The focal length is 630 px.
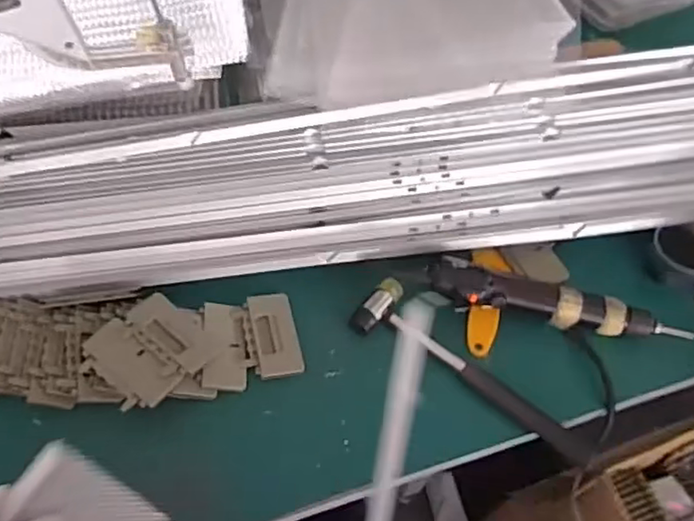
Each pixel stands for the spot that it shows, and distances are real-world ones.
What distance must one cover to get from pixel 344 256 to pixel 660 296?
1.051 ft

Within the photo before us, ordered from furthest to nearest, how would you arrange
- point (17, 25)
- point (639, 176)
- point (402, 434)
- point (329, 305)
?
point (639, 176), point (329, 305), point (402, 434), point (17, 25)

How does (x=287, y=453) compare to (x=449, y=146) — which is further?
(x=449, y=146)

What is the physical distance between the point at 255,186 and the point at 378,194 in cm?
12.7

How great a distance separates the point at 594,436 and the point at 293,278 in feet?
1.033

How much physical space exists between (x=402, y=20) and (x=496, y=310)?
321 mm

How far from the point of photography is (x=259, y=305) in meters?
0.614

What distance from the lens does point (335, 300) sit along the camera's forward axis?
2.056 feet

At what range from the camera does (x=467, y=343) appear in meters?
0.616

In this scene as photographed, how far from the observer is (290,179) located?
658mm

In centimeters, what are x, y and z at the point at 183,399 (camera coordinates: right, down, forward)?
(-14.8, 12.6, 56.8)

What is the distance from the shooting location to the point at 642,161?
0.704m

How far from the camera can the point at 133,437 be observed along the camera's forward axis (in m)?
0.554

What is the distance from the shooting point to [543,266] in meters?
0.669

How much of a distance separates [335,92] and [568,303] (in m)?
0.302

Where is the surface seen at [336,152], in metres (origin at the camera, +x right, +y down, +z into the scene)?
(-0.011, -0.114, 0.666)

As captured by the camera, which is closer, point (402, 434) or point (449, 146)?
point (402, 434)

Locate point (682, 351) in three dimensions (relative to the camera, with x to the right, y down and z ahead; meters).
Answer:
(0.320, 0.087, 0.620)

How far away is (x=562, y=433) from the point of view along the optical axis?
57.6cm

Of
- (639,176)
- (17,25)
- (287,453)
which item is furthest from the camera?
(639,176)

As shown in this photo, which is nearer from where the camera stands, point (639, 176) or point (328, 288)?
point (328, 288)

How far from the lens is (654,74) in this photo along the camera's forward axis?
2.504ft

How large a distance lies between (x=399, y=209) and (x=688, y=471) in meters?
0.458
